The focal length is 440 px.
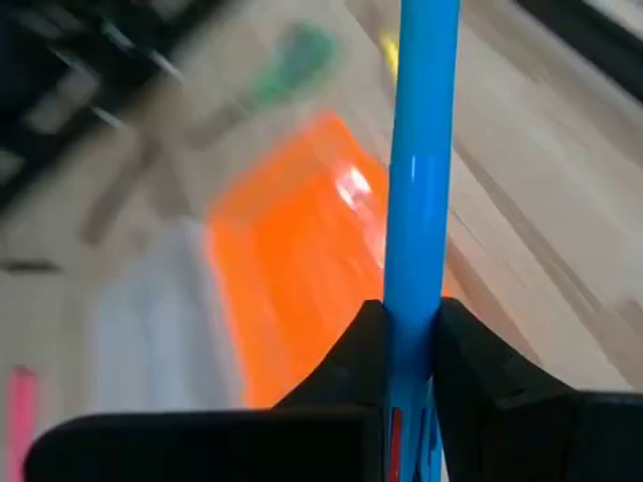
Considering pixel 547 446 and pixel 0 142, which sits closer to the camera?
pixel 547 446

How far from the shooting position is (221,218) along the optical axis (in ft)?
1.18

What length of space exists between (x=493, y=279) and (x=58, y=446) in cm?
24.0

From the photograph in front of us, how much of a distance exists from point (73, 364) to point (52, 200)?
275 millimetres

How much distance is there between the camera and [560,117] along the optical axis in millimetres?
257

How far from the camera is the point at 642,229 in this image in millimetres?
208

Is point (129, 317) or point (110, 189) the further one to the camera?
point (110, 189)

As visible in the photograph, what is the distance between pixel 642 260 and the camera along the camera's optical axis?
0.20 meters

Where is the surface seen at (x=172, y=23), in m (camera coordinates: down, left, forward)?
(-0.289, 0.197, 0.593)

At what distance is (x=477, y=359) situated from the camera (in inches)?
2.68

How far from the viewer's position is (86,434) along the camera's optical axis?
3.6 cm

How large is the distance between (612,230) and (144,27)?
59.8 cm

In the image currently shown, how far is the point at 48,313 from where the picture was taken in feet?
1.66

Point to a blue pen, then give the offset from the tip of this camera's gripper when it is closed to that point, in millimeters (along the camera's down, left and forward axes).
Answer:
[422, 159], offset (-36, 0, -16)

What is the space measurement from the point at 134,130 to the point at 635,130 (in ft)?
1.77

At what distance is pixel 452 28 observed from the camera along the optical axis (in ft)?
0.30

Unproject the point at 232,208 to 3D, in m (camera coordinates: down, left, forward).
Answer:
(-0.027, 0.070, 0.358)

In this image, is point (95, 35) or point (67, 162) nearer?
point (95, 35)
